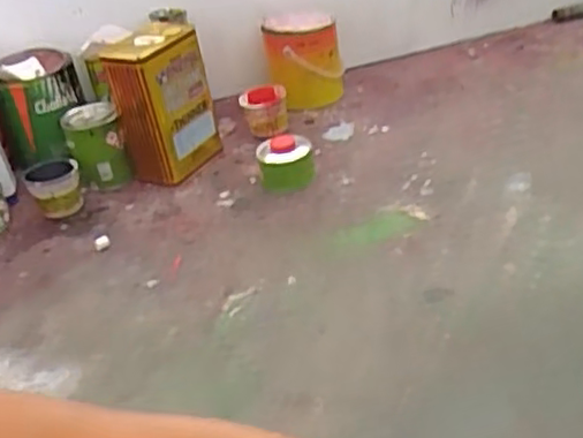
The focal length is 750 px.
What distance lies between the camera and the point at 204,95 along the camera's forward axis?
1.408 meters

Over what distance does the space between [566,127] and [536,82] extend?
0.758 feet

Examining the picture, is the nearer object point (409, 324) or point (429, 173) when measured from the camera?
point (409, 324)

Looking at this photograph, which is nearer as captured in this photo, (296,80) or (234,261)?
(234,261)

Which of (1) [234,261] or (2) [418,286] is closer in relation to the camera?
(2) [418,286]

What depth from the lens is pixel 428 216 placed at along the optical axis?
1171 millimetres

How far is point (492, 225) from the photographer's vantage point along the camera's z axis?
1.126 m

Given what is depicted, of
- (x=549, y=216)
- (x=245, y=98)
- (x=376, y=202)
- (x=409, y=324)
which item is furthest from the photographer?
(x=245, y=98)

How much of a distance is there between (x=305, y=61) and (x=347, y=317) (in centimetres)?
69.8

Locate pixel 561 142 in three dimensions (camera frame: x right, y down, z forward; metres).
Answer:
(0.482, -0.135, 1.310)

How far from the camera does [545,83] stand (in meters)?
1.559

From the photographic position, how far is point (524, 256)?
1.061 m

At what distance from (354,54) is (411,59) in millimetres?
198

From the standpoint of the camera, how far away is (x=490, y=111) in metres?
1.459

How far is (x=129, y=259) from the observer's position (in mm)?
1210

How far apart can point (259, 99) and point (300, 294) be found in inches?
21.49

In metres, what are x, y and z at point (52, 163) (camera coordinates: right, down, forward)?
(-0.415, -0.095, 1.354)

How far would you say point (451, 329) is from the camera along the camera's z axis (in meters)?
0.972

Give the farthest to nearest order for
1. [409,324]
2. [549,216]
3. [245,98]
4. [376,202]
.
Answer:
1. [245,98]
2. [376,202]
3. [549,216]
4. [409,324]

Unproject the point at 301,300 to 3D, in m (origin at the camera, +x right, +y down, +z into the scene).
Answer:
(0.016, 0.116, 1.048)

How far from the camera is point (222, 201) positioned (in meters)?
1.312

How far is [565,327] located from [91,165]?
87.4 centimetres

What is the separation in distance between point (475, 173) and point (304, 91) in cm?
45.9
